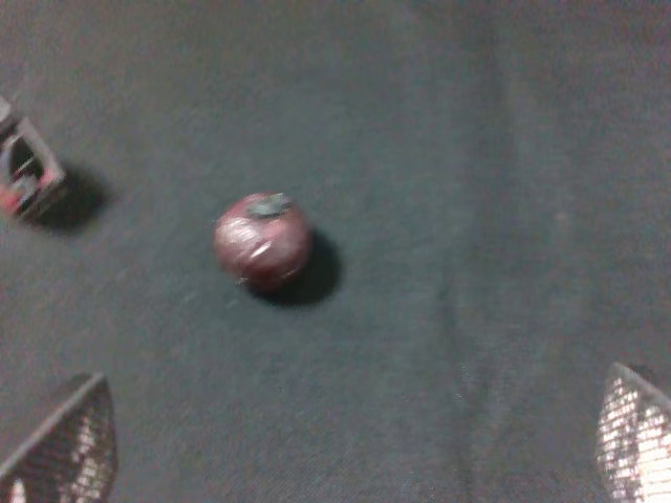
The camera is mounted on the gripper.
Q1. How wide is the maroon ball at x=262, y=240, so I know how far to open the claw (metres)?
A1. 0.056

